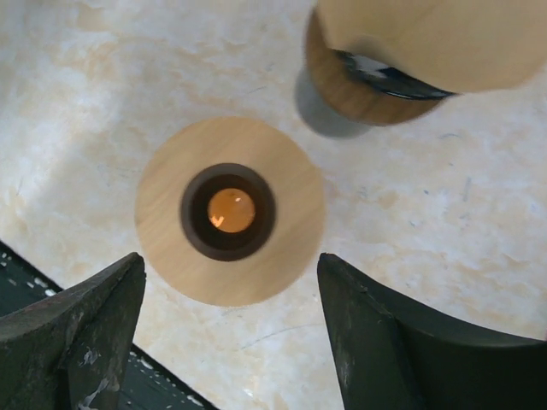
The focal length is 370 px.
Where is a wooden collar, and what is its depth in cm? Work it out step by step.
Pixel: (338, 86)
Opposite edges: (305, 44), (407, 121)
Apparent size = sqrt((407 - 305)^2 + (121 - 44)^2) = 128 px
True size ≈ 7.7 cm
Depth = focal length * true size / apparent size = 370 * 7.7 / 128 = 22.3 cm
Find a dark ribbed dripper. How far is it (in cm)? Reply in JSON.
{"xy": [385, 73], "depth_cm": 16.1}
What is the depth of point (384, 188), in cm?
36.4
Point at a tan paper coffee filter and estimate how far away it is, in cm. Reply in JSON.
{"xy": [444, 43], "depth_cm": 14.7}
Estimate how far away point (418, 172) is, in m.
0.361
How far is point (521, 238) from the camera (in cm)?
35.9
